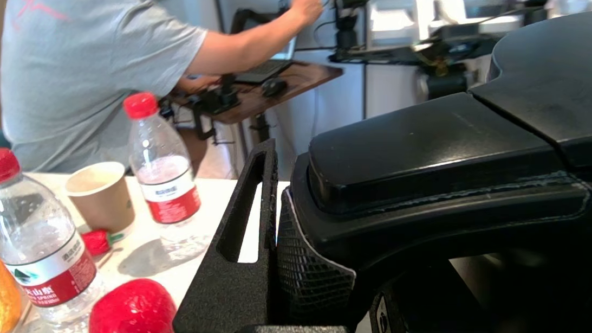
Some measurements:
Question: I'm curious how long the tan paper cup is. Reply in plain English.
Answer: The object referred to as the tan paper cup is roughly 95 mm long.

